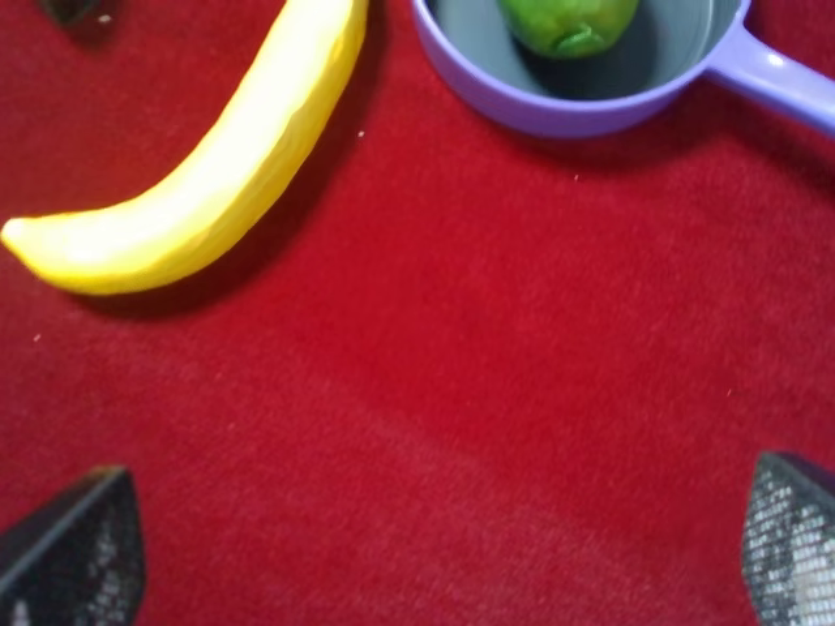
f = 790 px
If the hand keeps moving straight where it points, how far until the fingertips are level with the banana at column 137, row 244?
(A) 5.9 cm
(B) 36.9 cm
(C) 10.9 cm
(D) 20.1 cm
D

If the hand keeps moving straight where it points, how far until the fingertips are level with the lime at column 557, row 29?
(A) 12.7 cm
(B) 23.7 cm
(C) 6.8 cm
B

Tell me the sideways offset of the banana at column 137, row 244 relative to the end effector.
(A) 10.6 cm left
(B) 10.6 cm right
A

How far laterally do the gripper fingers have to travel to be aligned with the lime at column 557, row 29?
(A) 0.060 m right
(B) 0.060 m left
A

